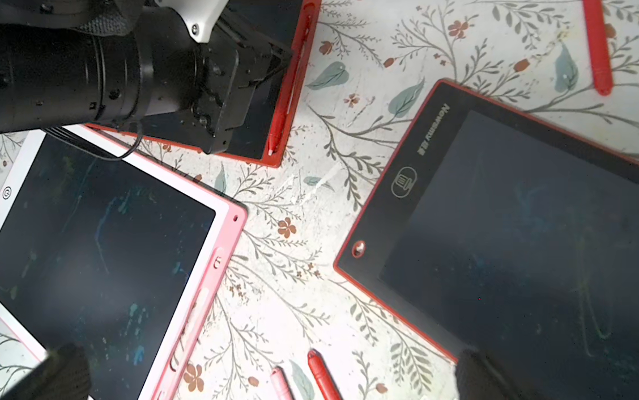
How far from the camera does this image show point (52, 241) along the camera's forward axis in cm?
34.2

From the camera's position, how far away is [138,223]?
1.040 feet

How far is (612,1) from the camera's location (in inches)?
9.72

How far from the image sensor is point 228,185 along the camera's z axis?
0.304 m

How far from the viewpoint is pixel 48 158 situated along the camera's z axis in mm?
361

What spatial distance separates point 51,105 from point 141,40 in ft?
0.163

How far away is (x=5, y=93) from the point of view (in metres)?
0.131

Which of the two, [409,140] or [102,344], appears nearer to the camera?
[409,140]

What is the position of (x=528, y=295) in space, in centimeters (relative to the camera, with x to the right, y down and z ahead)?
(11.5, 4.8, 23.6)

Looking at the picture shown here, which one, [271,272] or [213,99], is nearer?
[213,99]

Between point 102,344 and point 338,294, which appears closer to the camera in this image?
point 338,294

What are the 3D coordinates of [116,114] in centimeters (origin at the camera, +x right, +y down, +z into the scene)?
(-10.3, -4.0, 17.9)

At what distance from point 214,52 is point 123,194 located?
191 millimetres

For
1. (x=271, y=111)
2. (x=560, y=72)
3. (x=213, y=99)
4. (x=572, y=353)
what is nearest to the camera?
(x=213, y=99)

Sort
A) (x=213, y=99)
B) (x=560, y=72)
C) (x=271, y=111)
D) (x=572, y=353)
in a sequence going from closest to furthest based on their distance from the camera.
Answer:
(x=213, y=99) → (x=572, y=353) → (x=560, y=72) → (x=271, y=111)

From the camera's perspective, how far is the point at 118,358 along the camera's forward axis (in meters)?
0.303

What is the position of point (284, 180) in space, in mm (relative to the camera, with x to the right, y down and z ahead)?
(-28, -15, 291)

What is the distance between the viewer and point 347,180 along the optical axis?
278 mm

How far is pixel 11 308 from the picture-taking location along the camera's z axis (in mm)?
343

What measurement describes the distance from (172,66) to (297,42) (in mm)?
141

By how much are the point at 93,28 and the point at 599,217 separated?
0.272 meters

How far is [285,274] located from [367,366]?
0.245 feet

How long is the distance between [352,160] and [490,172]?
0.289ft
